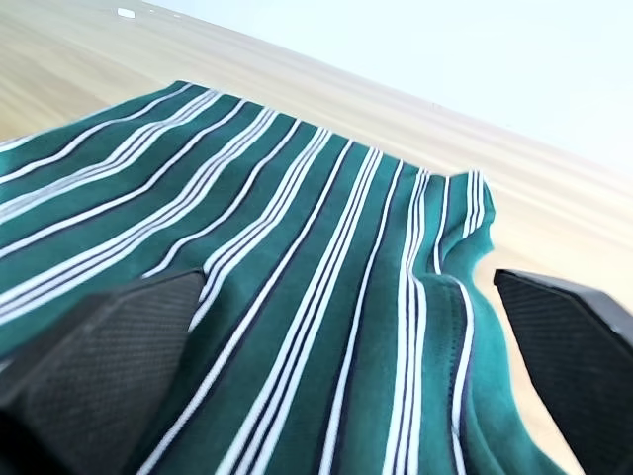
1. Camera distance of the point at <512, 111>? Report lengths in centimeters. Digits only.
43.4
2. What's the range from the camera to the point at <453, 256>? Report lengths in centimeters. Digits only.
16.6
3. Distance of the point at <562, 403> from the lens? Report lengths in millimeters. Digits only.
64
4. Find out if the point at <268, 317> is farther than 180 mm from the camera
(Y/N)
N
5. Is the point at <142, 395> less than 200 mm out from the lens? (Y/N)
Y
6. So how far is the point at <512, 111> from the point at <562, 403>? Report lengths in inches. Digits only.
19.4
